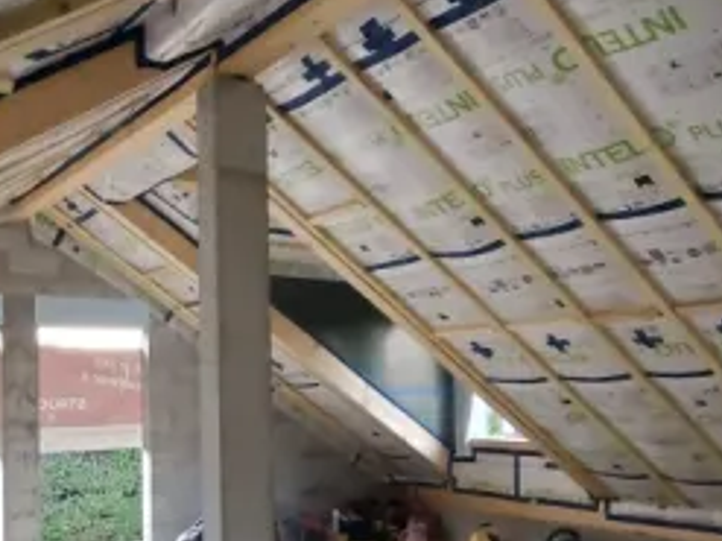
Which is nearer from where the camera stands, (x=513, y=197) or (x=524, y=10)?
(x=524, y=10)

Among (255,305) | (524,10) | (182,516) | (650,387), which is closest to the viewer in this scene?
(524,10)

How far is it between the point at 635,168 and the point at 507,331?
1.62 meters

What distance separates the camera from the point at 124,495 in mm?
9641

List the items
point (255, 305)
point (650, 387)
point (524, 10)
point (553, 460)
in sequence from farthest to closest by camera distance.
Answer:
point (553, 460) > point (650, 387) > point (255, 305) > point (524, 10)

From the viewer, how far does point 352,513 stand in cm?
803

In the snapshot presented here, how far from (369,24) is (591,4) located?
0.82 m

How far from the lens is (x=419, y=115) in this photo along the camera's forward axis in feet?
12.2

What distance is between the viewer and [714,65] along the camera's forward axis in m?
2.94

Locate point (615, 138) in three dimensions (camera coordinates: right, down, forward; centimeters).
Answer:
(86, -44, 336)

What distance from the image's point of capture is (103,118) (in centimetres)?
380

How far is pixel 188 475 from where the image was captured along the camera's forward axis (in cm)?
738

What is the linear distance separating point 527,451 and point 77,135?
4344 millimetres

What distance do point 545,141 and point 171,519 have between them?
5014 millimetres

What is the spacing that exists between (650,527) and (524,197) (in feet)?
10.9

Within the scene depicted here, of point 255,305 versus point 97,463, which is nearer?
point 255,305

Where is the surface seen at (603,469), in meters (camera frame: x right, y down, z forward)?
(1.55, 1.32, 6.04)

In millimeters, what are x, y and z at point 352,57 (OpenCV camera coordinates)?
(-55, -794, 3592)

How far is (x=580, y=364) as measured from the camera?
4.89m

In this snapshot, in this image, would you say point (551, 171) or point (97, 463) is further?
point (97, 463)

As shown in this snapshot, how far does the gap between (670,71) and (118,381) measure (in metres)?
7.38

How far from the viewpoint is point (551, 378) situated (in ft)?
16.9

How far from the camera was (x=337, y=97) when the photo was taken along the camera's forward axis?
12.5 ft
